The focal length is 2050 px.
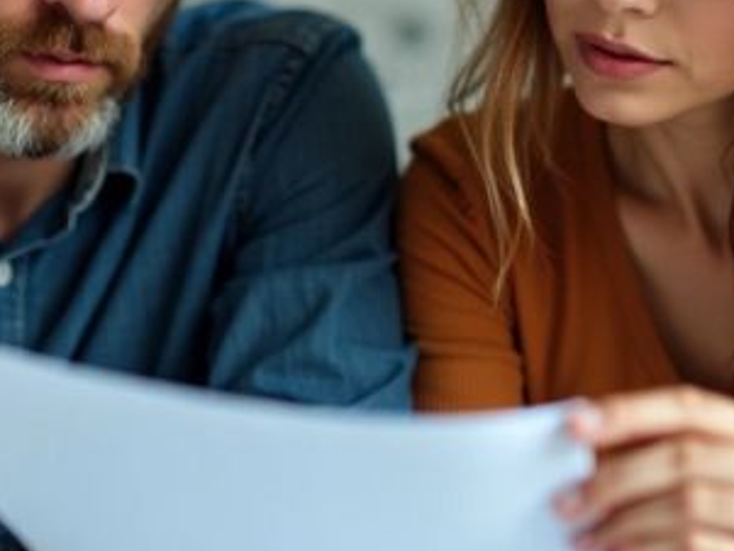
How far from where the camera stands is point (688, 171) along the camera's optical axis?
1580 mm

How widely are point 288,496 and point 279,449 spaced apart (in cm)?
3

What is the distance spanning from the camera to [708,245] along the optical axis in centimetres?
157

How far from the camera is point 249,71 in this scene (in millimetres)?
1605

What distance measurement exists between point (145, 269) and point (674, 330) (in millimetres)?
405

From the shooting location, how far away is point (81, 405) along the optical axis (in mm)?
765

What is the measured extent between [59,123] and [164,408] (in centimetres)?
77

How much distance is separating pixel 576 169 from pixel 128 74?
1.18 ft

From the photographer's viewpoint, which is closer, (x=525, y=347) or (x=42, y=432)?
(x=42, y=432)

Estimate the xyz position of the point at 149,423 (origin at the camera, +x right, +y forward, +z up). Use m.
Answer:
(-0.08, 0.76, -0.05)

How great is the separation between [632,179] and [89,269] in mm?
430

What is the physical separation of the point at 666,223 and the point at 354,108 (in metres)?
0.26

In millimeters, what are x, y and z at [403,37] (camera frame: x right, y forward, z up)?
(69, 3894, 452)

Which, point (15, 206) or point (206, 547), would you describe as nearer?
point (206, 547)

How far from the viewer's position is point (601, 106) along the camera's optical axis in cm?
139

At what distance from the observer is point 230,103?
1.58m

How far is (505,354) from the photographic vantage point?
1526 millimetres

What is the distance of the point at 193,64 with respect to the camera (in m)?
1.63

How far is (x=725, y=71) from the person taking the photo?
1402 mm

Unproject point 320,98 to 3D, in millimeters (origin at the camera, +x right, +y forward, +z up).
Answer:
(-36, 1595, 138)

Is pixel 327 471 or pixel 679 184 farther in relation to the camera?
pixel 679 184
